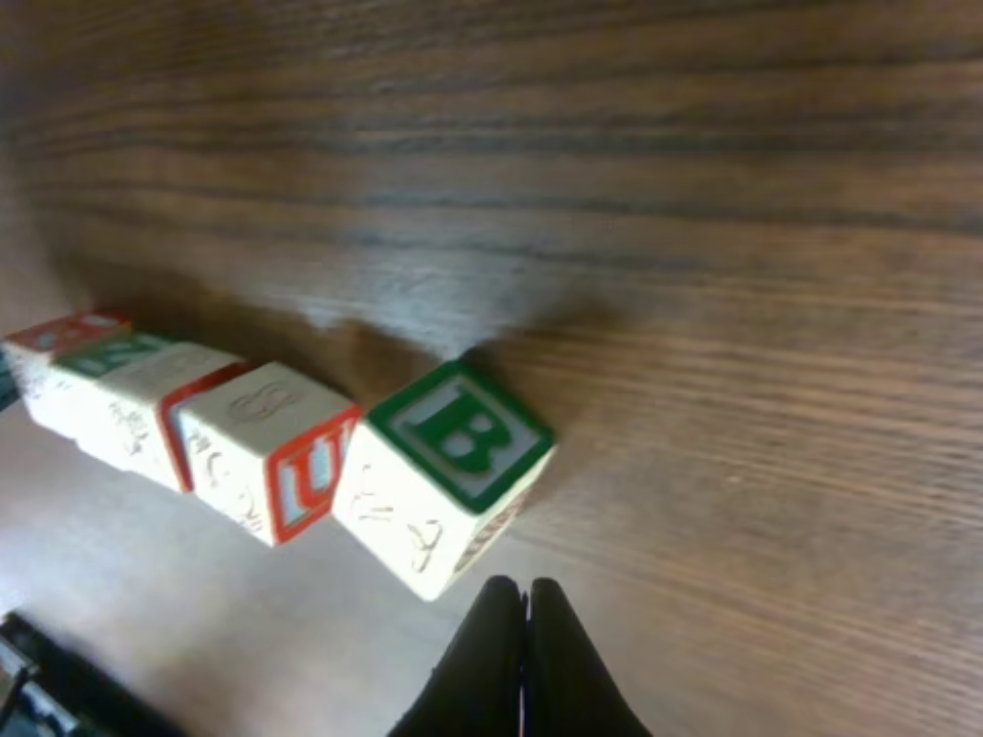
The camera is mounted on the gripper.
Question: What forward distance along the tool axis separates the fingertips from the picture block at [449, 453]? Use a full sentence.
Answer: Ignoring sideways offset, the picture block at [449, 453] is ahead of the fingertips along the gripper's axis by 3.3 centimetres.

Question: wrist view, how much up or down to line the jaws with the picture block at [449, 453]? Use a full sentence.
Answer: Aligning the fingers with the picture block at [449, 453], as seen in the wrist camera, takes a vertical move of 0.5 centimetres up.

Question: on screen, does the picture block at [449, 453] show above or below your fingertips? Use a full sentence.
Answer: In the photo, the picture block at [449, 453] is above the fingertips.

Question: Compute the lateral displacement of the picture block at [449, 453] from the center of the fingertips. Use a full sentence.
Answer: The left/right gap between the gripper fingers and the picture block at [449, 453] measures 1.3 centimetres to the left.

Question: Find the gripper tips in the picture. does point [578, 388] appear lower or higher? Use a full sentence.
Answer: Point [578, 388] is higher in the picture.

